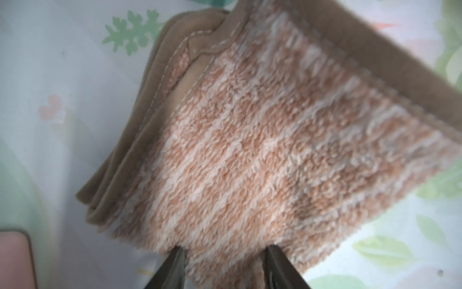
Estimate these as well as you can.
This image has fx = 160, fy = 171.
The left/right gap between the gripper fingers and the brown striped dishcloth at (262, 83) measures 1.6 centimeters right.
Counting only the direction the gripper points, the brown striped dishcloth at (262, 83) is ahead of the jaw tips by 1.6 centimeters.
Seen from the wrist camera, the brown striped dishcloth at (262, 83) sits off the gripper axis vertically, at 8.0 centimeters up.
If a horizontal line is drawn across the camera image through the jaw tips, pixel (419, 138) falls above it.
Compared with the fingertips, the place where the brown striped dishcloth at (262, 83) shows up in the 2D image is higher.
